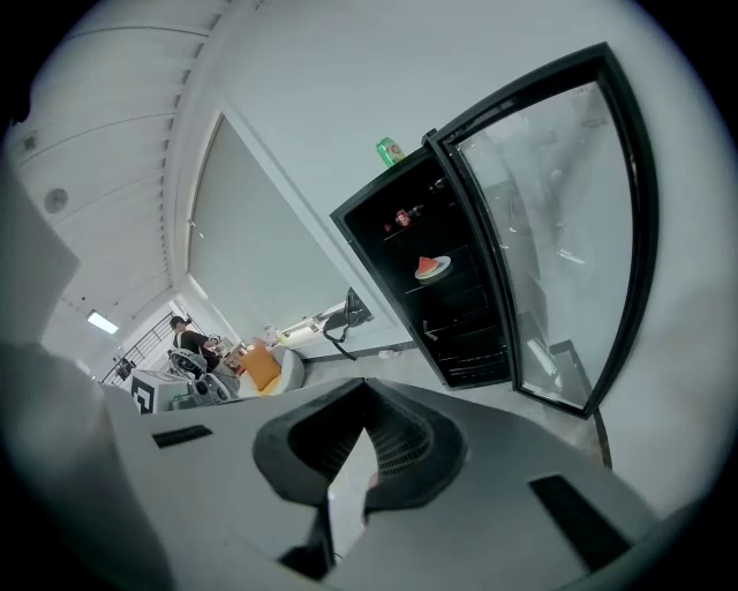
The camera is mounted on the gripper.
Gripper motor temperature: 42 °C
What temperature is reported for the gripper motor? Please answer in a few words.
42 °C
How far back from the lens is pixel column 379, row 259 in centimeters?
61.9 cm
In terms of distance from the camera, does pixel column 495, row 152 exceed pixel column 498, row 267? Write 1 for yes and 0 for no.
0
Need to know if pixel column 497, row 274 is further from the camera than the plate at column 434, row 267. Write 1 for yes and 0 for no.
0
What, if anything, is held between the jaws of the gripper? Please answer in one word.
Nothing
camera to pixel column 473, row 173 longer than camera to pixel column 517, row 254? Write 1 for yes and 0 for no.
0
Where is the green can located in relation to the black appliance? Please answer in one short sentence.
The green can is on top of the black appliance.
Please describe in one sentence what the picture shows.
The picture shows a fisheye view from a gripper in a white room, with an open glass-fronted black cabinet on the right and a person in dark clothing in the background on the left.
